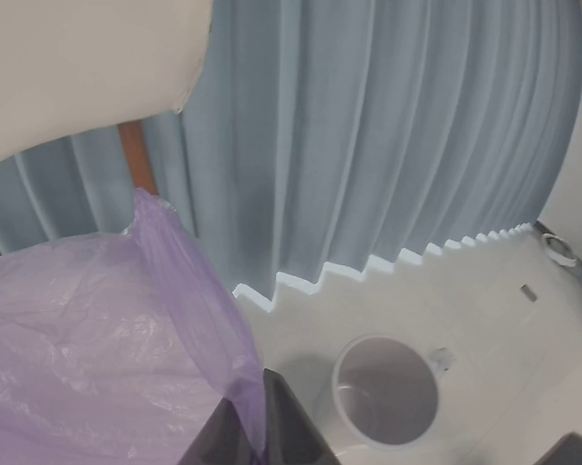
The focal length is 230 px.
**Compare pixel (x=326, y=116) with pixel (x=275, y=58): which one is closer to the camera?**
pixel (x=275, y=58)

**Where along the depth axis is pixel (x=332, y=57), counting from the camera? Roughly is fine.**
about 18 inches

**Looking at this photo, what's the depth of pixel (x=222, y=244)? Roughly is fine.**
about 24 inches

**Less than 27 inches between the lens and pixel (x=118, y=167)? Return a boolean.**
true

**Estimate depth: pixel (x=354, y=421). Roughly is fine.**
about 18 inches

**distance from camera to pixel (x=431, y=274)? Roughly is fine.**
about 39 inches

